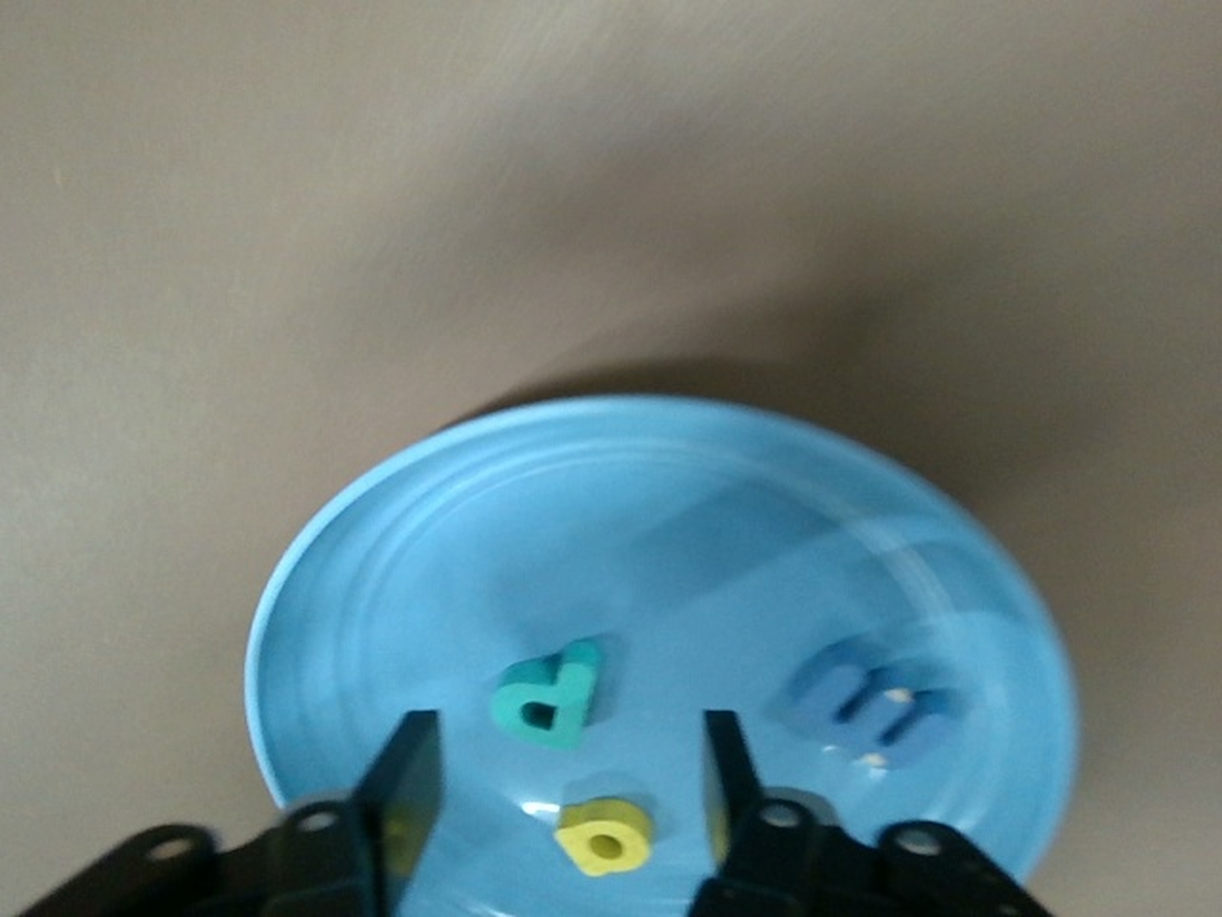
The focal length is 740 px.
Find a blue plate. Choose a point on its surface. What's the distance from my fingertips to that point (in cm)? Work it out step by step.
Where the fingertips would meet: pixel (570, 746), depth: about 16.4 cm
Blue plate: pixel (671, 518), depth: about 17.2 cm
Forward = object depth - fingertip depth = 17.2 - 16.4 = 0.8 cm
Right of the fingertips: about 2.3 cm
Down from the fingertips: about -5.0 cm
Total distance = sqrt(forward^2 + right^2 + down^2) = sqrt(0.8^2 + 2.3^2 + (-5.0)^2) = 5.6 cm
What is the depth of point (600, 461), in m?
0.165
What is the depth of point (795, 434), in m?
0.138
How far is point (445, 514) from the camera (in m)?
0.173
